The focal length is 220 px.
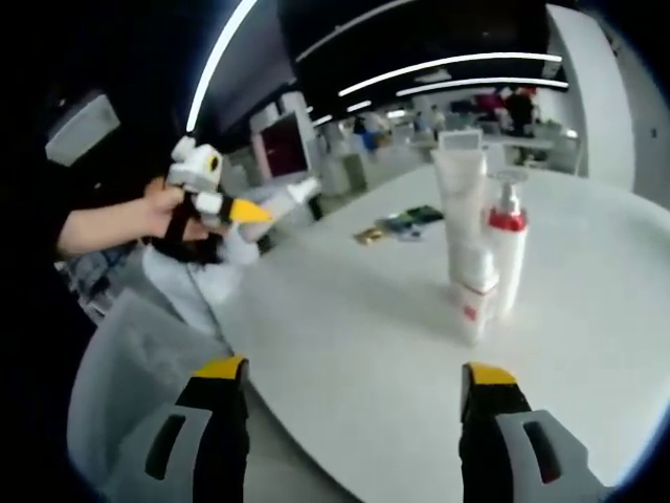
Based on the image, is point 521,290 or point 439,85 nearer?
point 521,290

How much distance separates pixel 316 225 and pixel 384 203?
0.722ft

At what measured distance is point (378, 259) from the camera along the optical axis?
0.408 m

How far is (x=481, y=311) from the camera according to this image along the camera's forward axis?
0.172m

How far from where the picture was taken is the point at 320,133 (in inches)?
180.46

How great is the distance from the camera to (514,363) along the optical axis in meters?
0.164

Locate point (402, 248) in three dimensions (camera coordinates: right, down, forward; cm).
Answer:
(10.2, -2.5, 41.4)

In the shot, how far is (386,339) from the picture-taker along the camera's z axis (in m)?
0.252

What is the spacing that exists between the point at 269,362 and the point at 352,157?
351.3 cm

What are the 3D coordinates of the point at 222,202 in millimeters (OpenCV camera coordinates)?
(-151, -71, 229)

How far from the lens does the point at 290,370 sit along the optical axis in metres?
0.245

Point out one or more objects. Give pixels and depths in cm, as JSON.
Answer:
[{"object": "red-collared pump bottle", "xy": [510, 241], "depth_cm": 16.2}, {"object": "tall white tube", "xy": [463, 215], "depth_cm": 20.2}, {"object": "small white bottle", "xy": [476, 296], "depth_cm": 16.8}]

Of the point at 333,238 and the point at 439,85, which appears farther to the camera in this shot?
the point at 439,85

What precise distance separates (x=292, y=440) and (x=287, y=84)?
0.724 m

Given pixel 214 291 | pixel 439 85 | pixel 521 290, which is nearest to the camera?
pixel 521 290

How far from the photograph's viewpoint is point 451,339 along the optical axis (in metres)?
0.222

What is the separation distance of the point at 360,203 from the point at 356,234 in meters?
0.246

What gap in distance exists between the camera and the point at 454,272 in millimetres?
248
